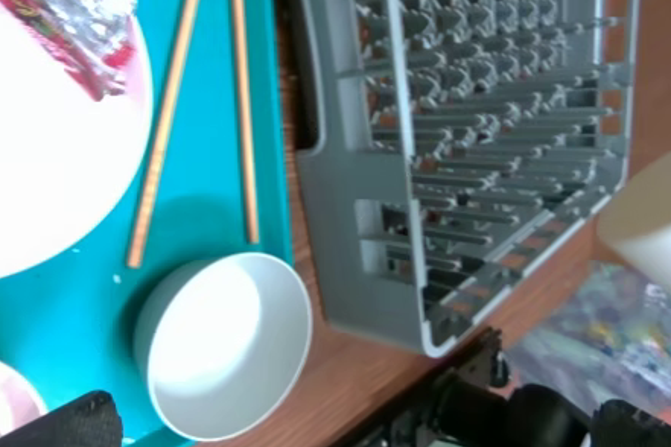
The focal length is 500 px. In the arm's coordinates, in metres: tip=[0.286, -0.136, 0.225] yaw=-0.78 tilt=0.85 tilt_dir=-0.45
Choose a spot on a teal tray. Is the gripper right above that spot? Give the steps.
Teal tray: pixel (46, 318)
Spot straight below the gripper: (26, 245)
Gap right in the picture ≈ 0.008 m
Gap up in the picture ≈ -0.043 m
Picture right, in the arm's axes = (cos(yaw), sin(yaw)) = (cos(-0.78), sin(-0.78)) = (0.711, -0.703)
Picture up, in the arm's axes = (-sin(yaw), cos(yaw)) = (0.703, 0.711)
Move = gap right · picture right + gap up · picture up = 0.008 · (0.711, -0.703) + (-0.043) · (0.703, 0.711) = (-0.025, -0.036) m
New position = tip + move = (0.286, -0.136) + (-0.025, -0.036) = (0.261, -0.172) m
Distance to move = √((-0.025)² + (-0.036)²) = 0.044 m
Lined up (within 0.02 m)? 0.044 ≥ 0.02, so no
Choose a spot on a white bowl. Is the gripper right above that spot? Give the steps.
White bowl: pixel (222, 338)
Spot straight below the gripper: (26, 245)
Gap right in the picture ≈ 0.115 m
Gap up in the picture ≈ -0.086 m
Picture right, in the arm's axes = (cos(yaw), sin(yaw)) = (cos(-0.78), sin(-0.78)) = (0.711, -0.703)
Picture up, in the arm's axes = (-sin(yaw), cos(yaw)) = (0.703, 0.711)
Move = gap right · picture right + gap up · picture up = 0.115 · (0.711, -0.703) + (-0.086) · (0.703, 0.711) = (0.021, -0.142) m
New position = tip + move = (0.286, -0.136) + (0.021, -0.142) = (0.307, -0.278) m
Distance to move = √(0.021² + (-0.142)²) = 0.144 m
Lined up (within 0.02 m)? 0.144 ≥ 0.02, so no
